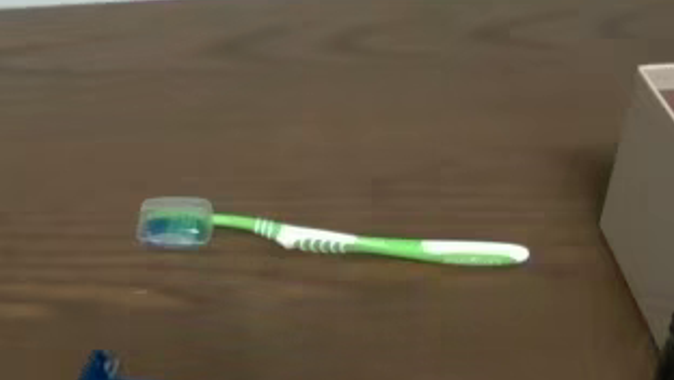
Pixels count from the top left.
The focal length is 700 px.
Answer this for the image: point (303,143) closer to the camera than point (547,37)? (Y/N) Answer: Y.
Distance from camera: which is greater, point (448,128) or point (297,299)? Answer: point (448,128)
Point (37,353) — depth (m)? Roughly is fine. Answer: I'd say 0.30 meters.
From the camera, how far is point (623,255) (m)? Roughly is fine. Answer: 0.34 meters, roughly.
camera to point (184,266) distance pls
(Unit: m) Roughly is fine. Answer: That's 0.34 meters.
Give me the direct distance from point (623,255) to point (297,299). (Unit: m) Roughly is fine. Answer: Best guess: 0.16 meters.
